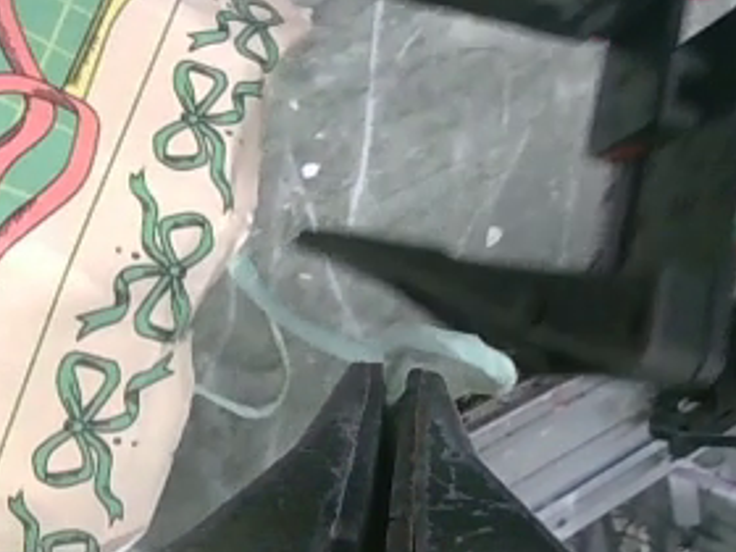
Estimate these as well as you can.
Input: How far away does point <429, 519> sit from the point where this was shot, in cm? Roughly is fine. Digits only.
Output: 9
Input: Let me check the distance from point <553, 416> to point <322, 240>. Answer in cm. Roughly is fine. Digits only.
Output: 30
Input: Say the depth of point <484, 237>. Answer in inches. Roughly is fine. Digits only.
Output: 20
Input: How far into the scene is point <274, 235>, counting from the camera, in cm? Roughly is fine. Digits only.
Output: 44
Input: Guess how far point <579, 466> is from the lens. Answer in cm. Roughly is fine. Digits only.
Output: 56
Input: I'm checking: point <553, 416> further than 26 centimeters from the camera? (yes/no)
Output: yes
